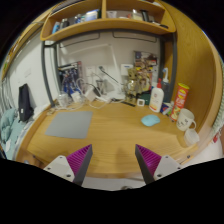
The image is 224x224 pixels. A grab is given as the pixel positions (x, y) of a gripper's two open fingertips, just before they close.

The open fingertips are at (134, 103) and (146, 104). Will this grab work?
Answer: No

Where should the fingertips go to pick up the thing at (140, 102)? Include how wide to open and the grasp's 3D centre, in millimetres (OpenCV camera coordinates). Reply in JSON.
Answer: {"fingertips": [[136, 103], [144, 104]], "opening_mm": 60, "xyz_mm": [188, -51, 558]}

